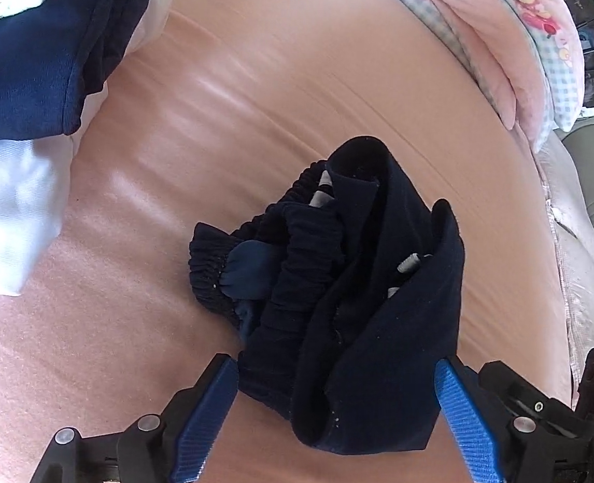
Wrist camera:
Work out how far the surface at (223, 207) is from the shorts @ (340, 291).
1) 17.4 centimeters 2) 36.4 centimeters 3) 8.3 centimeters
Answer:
3) 8.3 centimeters
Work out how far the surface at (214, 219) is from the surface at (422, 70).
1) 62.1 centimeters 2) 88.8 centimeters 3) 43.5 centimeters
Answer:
3) 43.5 centimeters
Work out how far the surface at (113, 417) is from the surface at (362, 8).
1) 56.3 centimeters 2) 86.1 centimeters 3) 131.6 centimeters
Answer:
1) 56.3 centimeters
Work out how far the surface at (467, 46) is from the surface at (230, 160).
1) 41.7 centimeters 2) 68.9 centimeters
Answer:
2) 68.9 centimeters
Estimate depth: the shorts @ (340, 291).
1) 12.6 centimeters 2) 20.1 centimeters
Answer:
1) 12.6 centimeters
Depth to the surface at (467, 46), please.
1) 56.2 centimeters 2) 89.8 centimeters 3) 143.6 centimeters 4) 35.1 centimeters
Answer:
1) 56.2 centimeters
